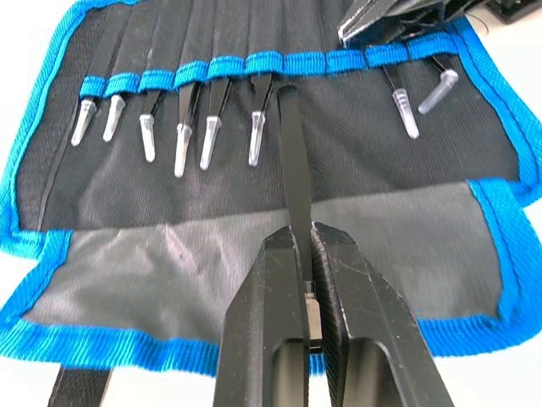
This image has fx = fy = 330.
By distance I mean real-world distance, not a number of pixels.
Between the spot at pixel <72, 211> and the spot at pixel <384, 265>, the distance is 11.7 cm.
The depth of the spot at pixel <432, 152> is 12.3 cm.
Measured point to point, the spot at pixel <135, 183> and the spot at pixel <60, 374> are 6.8 cm apart.
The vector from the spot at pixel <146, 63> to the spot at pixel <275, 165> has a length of 9.0 cm.
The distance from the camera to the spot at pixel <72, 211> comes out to 12.8 cm.
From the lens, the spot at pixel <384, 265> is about 10.4 cm away.
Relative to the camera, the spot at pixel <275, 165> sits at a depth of 12.8 cm.
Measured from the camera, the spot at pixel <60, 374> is 10.1 cm away.
